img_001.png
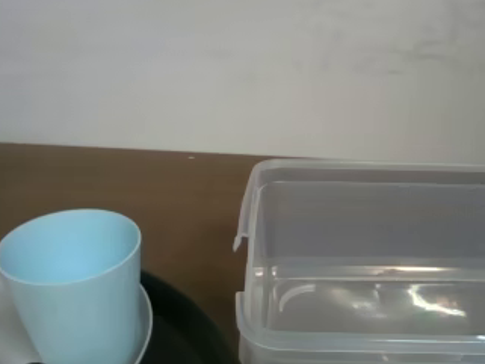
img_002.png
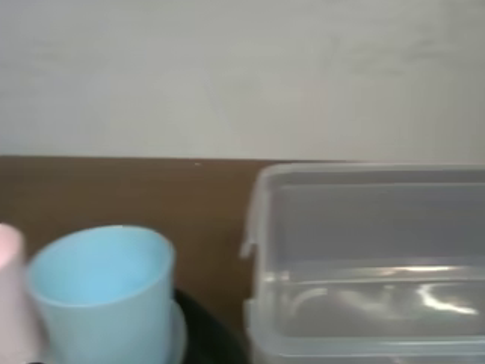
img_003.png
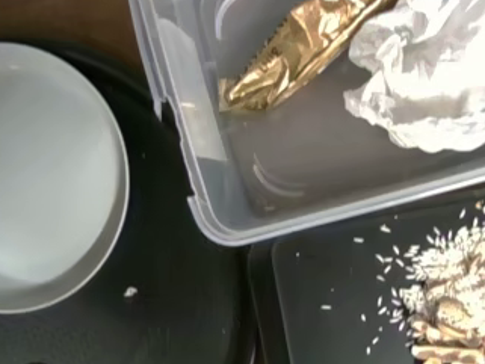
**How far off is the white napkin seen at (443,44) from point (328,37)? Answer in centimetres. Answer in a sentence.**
They're about 7.4 cm apart.

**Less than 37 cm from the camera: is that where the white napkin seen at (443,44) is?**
yes

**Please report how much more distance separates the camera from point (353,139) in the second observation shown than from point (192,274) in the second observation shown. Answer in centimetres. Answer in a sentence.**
Depth difference is 18.4 cm.

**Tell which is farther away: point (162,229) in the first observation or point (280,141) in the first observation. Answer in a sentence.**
Point (280,141) in the first observation is deeper.

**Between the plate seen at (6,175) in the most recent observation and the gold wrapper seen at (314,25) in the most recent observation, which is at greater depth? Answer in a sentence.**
My answer is the plate.

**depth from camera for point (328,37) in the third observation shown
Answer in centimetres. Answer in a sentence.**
That's 31.4 cm.

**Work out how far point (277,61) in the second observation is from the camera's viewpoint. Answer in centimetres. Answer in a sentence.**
It's 57.8 cm away.

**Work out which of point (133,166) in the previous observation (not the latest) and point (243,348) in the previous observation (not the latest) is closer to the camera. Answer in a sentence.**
That's point (243,348) in the previous observation (not the latest).

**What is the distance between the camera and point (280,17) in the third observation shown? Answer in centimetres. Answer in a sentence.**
It's 33.8 cm away.

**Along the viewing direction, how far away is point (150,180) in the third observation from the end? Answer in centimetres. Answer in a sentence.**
Point (150,180) in the third observation from the end sits about 56.9 cm away.

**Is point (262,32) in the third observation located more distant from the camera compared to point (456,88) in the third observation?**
yes

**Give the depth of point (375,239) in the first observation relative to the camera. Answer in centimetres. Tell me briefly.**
37.6 cm from the camera.

